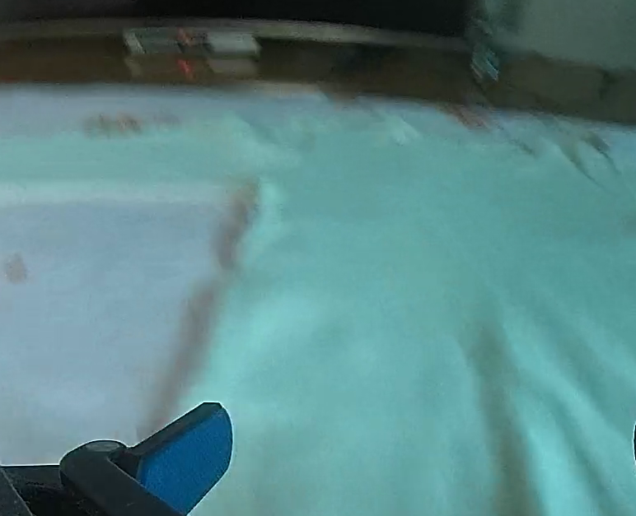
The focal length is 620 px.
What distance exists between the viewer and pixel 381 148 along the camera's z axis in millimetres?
589

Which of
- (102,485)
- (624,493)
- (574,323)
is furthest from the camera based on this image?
(574,323)

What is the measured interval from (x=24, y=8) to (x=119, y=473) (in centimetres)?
128.7

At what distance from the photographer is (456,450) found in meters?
0.266

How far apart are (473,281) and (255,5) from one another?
0.863 m

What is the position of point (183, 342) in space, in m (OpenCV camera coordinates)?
(-0.079, 0.048, 0.348)

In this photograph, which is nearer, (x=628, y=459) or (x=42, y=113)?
(x=628, y=459)

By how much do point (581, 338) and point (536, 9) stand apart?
1125mm

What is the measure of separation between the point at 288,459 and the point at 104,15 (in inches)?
42.78

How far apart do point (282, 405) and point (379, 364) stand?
5.8 cm

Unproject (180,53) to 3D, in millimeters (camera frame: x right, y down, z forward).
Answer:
(-280, -392, 1134)

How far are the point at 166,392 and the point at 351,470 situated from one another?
10.9 centimetres

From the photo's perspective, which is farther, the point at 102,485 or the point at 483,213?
the point at 483,213

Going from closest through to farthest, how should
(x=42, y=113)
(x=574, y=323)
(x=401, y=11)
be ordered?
(x=574, y=323)
(x=42, y=113)
(x=401, y=11)

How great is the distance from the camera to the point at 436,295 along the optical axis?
1.226 feet

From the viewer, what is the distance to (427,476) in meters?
0.254

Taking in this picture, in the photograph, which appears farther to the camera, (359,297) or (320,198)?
(320,198)

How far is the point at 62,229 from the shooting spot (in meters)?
0.476

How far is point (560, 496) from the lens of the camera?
0.773 ft

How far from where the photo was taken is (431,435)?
0.902ft

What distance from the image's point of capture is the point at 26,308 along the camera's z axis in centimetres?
38.1

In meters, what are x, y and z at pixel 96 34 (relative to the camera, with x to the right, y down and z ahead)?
(-0.457, -0.436, 1.117)

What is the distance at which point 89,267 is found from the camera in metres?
0.423
